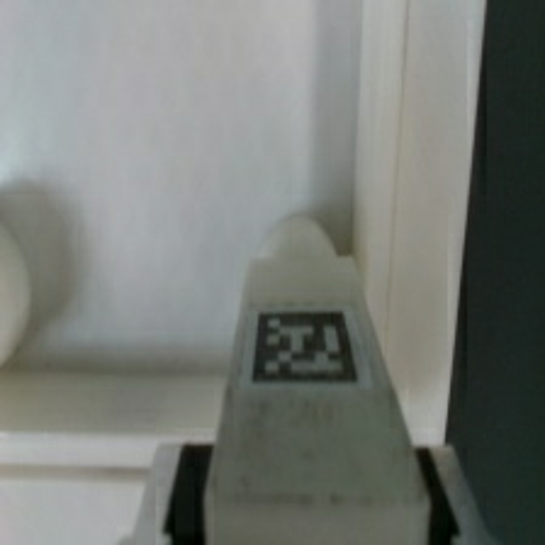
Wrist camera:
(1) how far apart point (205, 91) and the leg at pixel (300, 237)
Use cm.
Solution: Approximately 4.2 centimetres.
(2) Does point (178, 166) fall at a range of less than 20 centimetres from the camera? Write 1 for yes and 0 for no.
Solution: 1
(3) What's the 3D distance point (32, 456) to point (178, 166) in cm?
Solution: Approximately 7.0 centimetres.
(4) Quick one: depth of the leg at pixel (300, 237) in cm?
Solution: Approximately 12.7 centimetres.
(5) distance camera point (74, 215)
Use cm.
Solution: Approximately 13.5 centimetres.
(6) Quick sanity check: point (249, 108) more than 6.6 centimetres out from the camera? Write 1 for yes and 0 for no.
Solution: 1
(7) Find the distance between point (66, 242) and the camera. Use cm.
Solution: Approximately 13.7 centimetres.
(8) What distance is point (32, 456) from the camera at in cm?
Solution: Approximately 12.4 centimetres.
